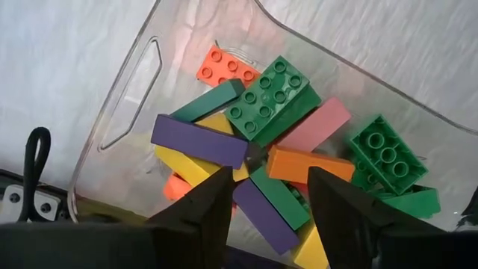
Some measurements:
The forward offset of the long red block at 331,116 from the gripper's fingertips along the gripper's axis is 105mm.
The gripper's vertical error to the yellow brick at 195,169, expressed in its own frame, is 39mm down.
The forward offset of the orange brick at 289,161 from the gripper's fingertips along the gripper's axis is 82mm.
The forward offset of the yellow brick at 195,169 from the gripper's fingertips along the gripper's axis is 83mm.
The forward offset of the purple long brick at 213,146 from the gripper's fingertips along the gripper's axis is 84mm.
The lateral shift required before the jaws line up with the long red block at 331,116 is 67mm right.
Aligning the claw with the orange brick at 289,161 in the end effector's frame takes 29mm right and 31mm down.
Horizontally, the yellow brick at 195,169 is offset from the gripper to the left.
